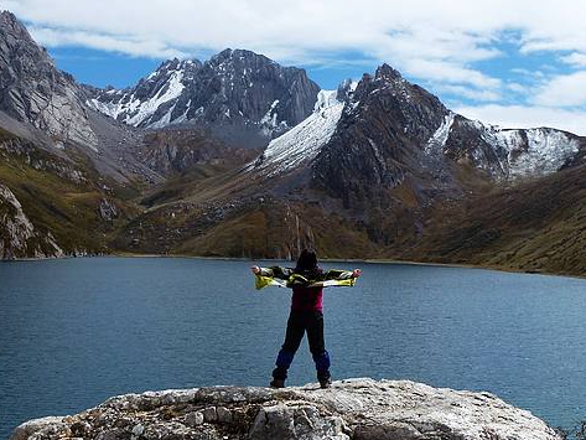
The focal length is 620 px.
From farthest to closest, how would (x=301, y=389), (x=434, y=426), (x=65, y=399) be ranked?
(x=65, y=399) → (x=301, y=389) → (x=434, y=426)

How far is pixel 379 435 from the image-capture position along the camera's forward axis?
1358 centimetres

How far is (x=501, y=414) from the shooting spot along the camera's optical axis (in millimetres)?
14951

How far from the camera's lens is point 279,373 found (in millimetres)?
16946

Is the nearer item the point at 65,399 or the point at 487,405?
the point at 487,405

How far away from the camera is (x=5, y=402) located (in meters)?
56.3

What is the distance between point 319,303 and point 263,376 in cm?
5098

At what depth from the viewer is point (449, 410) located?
14.7m

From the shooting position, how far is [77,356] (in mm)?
76146

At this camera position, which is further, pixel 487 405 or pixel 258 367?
pixel 258 367

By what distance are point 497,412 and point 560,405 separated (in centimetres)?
4672

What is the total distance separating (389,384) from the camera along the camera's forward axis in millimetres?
17247

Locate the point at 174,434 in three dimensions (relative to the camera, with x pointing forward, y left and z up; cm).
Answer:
(1373, 258, -468)

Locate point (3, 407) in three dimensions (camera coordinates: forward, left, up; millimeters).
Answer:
(54797, 24827, -16108)

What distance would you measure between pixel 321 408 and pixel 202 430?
2670mm

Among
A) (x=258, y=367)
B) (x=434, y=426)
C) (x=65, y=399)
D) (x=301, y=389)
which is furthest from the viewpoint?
(x=258, y=367)

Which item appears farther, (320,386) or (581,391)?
(581,391)

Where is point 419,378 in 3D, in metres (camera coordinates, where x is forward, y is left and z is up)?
(65.17, -13.34, -16.75)

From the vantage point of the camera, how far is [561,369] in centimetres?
7069

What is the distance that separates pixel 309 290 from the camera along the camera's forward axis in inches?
672

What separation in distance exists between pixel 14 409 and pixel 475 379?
4439 centimetres

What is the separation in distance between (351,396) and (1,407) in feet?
160

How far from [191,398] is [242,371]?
54905 millimetres
